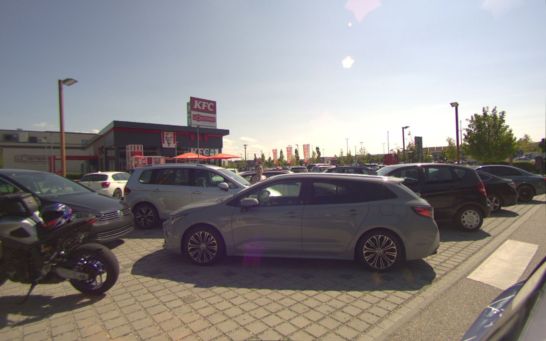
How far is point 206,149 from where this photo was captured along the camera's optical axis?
39.5 m

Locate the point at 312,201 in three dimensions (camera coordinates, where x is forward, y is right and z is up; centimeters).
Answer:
(438, 67, -51)

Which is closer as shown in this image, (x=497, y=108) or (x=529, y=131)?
(x=497, y=108)

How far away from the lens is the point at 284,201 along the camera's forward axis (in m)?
5.89

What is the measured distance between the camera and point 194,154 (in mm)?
33266

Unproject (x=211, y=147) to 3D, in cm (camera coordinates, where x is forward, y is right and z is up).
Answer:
(4013, -825, 276)

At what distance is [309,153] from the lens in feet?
204

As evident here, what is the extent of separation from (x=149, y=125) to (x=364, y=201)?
33344 millimetres

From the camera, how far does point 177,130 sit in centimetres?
3611

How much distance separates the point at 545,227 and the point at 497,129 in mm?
15685

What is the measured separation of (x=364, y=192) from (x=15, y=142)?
67.8m

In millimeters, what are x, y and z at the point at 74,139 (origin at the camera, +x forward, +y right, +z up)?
(60633, -41921, 5821)

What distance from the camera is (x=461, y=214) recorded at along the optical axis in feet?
21.3

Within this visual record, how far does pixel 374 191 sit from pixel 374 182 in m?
0.18

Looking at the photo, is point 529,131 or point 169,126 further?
point 529,131

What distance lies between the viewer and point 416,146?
42253mm

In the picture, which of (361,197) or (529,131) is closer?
(361,197)

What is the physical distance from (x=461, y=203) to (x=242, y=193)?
5355 millimetres

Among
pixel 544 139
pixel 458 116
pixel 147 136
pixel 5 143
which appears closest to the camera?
pixel 458 116

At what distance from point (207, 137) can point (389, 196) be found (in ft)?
123

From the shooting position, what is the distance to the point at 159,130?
116 ft

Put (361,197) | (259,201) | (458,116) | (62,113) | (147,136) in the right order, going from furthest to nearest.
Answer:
(147,136) > (458,116) > (62,113) > (259,201) > (361,197)

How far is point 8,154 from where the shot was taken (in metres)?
51.2
